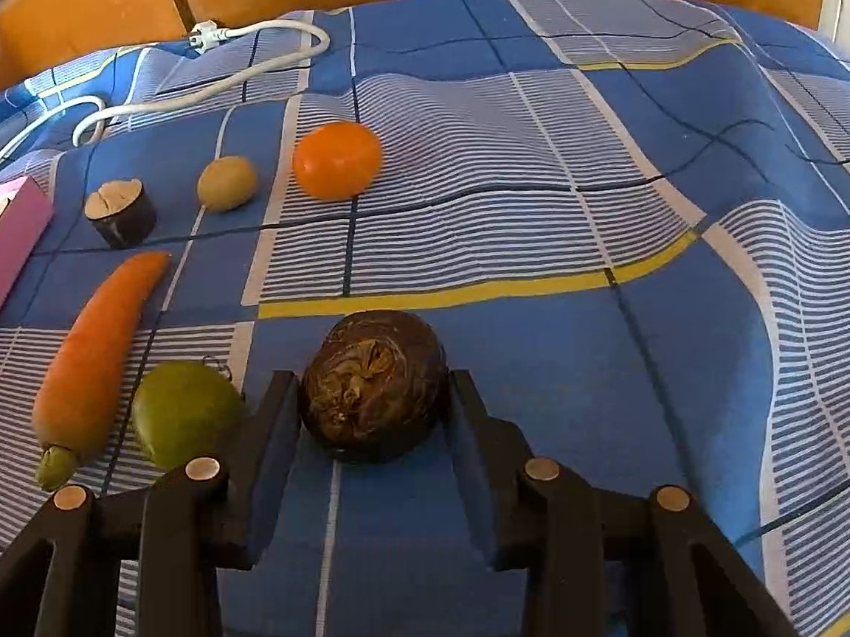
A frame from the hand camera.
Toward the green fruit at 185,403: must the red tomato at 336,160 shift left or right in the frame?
Left.

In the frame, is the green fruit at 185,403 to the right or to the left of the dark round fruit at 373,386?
Left.

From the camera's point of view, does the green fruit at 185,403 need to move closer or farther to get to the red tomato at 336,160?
Farther.

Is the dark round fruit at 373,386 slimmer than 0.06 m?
Yes.

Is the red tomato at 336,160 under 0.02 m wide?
No.

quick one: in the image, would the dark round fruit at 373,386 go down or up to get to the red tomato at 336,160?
Up.

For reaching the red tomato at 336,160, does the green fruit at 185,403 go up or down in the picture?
Up.

